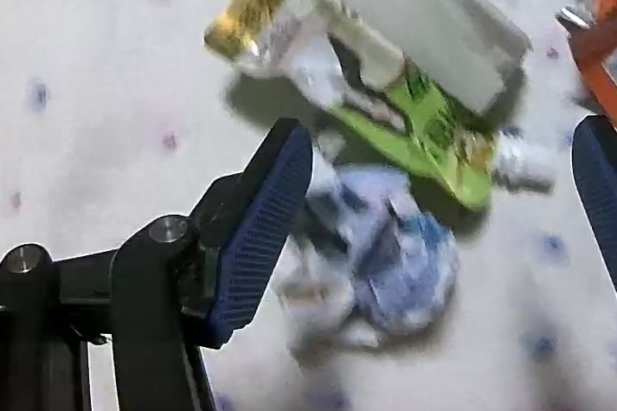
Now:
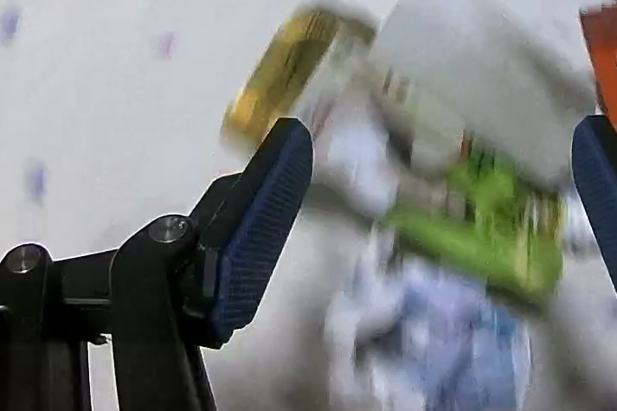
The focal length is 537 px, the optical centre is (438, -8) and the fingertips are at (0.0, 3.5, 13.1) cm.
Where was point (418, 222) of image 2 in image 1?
[359, 125]
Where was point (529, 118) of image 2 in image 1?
[462, 54]
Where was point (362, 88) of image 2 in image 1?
[321, 18]
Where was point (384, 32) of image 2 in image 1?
out of view
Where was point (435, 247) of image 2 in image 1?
[371, 146]
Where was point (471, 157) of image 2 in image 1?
[408, 81]
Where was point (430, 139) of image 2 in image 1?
[376, 59]
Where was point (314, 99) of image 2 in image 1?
[282, 22]
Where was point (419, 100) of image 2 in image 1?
[366, 32]
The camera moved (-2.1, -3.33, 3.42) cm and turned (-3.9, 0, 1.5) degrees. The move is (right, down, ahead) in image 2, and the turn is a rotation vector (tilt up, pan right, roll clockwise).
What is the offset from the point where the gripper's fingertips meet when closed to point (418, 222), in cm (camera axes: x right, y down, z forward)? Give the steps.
In image 1: (359, 125)
Lens distortion: too large to triangulate
Depth ≈ 15.0 cm
Right of the camera ≈ -0.6 cm
Down from the camera ≈ 6.9 cm
From the fingertips = (right, down, depth) − fingertips = (-0.6, 6.9, 15.0) − (0.0, 3.5, 13.1) = (-0.6, 3.4, 1.9) cm
Between the fingers? no
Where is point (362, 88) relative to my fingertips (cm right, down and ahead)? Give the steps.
In image 1: (321, 18)
Lens distortion: small
With the camera's turn undone = (321, 18) rotated by (3.9, 0, -1.5) degrees = (321, -16)
Disparity in y = -16 − 88 = -104 px
Pixels from centre = -16 − (-8) = -8 px
Depth = (focal length × move down − pixels from centre × move ahead) / disparity = (537 × (-3.33) − (-8) × 3.42) / (-104) = (-1788.21 − (-27.36)) / (-104) = -1760.85 / (-104) = 16.9 cm
Right of the camera = (x − centre x) × depth / focal length = (362 − 438) × 16.9 / 537 = -2.4 cm
Down from the camera = (y − centre y) × depth / focal length = (88 − (-8)) × 16.9 / 537 = 3.0 cm
From the fingertips = (right, down, depth) − fingertips = (-2.4, 3.0, 16.9) − (0.0, 3.5, 13.1) = (-2.4, -0.5, 3.8) cm
Between the fingers? no
